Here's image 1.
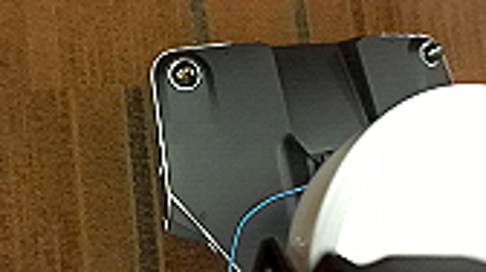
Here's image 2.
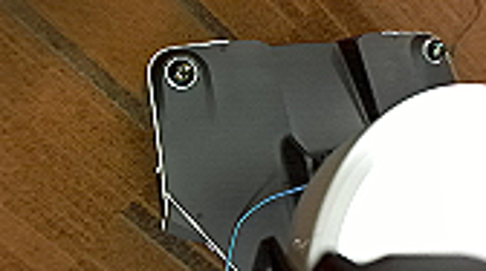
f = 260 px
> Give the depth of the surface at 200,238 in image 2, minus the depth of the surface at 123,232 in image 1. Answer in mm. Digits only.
-261
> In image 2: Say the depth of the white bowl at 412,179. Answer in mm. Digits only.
134
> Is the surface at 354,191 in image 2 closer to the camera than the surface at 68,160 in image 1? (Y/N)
Y
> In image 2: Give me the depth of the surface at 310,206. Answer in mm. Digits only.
121
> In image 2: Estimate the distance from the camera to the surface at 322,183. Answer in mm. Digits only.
120
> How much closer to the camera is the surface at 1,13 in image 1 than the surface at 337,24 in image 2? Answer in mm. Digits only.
226
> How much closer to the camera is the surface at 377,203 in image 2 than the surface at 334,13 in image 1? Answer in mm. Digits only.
749
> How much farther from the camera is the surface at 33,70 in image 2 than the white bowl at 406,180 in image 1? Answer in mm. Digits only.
506
